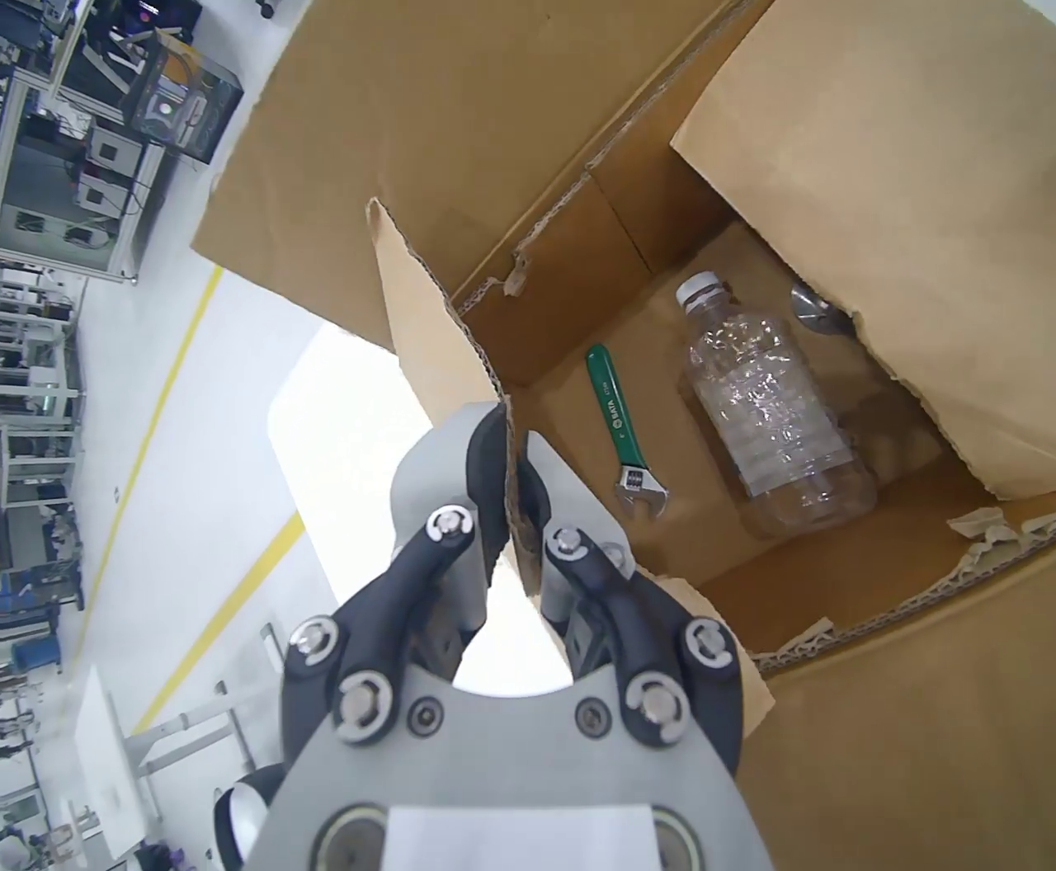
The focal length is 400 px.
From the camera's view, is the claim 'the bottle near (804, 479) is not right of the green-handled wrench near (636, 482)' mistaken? Yes
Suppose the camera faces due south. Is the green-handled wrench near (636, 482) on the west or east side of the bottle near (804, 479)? East
